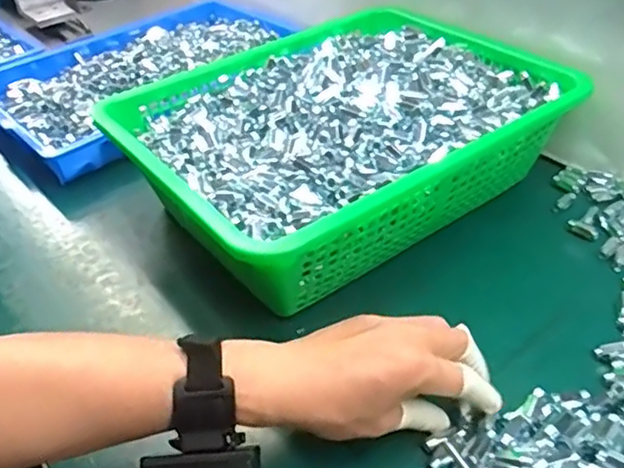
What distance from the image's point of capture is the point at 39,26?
3.235 ft

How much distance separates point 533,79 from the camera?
24.18 inches

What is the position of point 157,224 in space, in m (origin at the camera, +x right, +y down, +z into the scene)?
(-0.158, -0.009, 0.632)

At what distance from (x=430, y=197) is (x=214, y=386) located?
0.251 m

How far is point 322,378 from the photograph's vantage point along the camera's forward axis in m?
0.370

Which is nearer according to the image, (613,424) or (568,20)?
(613,424)

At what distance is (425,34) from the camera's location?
2.192 feet

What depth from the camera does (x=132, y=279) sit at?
57.0 cm

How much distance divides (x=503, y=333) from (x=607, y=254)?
13.7 cm

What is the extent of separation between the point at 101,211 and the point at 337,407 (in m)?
0.407

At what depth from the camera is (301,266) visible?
18.16 inches

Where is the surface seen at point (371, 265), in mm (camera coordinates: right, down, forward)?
(51, 27, 531)

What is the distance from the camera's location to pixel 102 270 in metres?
0.580

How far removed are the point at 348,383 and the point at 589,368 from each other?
0.205m

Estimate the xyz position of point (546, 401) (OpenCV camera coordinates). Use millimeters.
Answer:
(160, 114, 421)

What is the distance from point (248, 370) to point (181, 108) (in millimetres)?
343

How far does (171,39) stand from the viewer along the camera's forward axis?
3.021 feet

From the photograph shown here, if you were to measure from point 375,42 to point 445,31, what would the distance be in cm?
7.6

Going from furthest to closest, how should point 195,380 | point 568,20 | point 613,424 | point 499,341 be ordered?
point 568,20 > point 499,341 > point 613,424 > point 195,380

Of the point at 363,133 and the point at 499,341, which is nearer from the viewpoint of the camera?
the point at 499,341

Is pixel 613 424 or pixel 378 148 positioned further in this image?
pixel 378 148

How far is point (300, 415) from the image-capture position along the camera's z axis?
1.200 ft

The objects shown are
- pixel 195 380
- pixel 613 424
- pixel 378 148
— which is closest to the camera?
pixel 195 380
